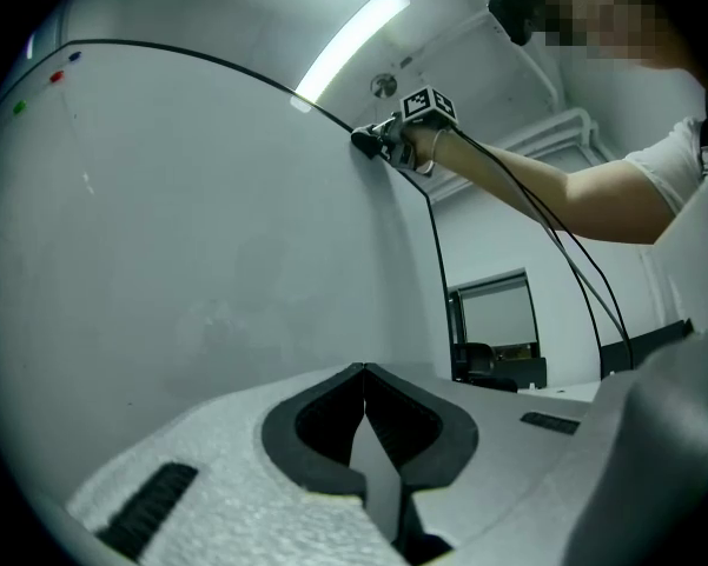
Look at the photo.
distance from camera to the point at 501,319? 54.7 in or so.
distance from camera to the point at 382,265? 11.2 in or so.
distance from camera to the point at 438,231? 78.7 in or so.
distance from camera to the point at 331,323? 7.9 in or so.
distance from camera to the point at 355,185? 11.6 in or so.
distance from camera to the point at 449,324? 15.8 in or so.
